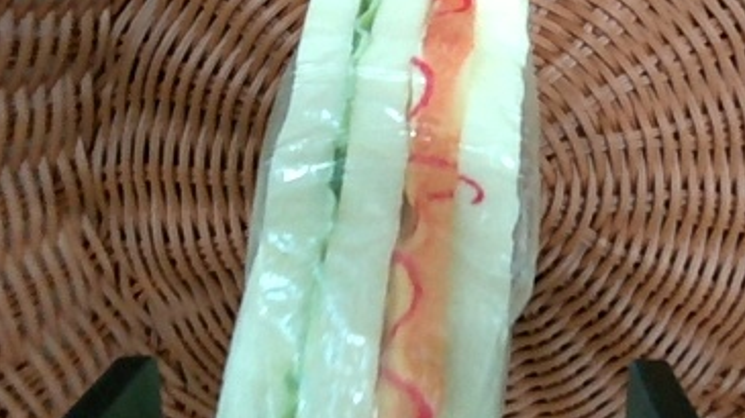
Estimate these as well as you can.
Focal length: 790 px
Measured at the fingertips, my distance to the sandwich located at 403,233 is 3.7 centimetres.
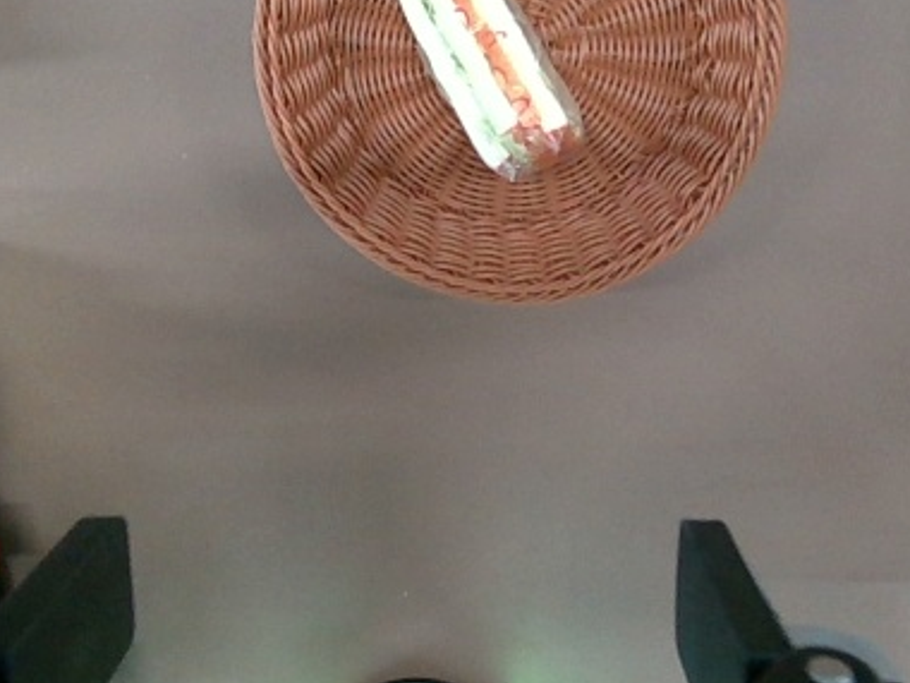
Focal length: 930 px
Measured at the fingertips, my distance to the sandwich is 33.7 centimetres.
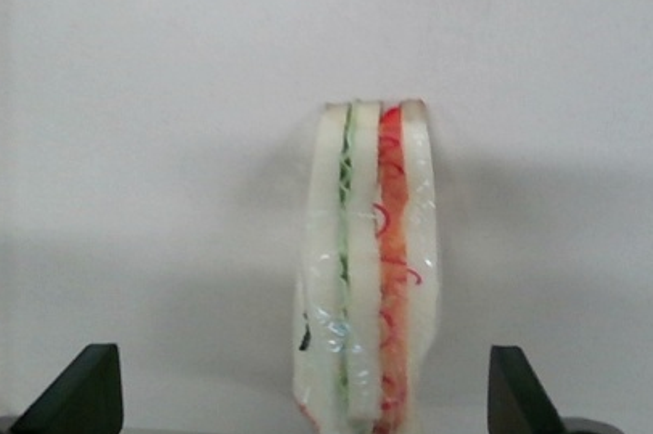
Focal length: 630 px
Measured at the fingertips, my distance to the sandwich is 7.8 centimetres.
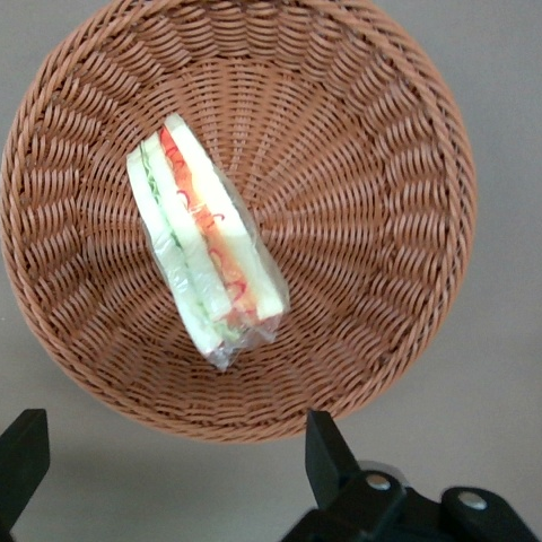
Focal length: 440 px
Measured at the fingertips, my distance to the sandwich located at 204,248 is 8.9 centimetres.
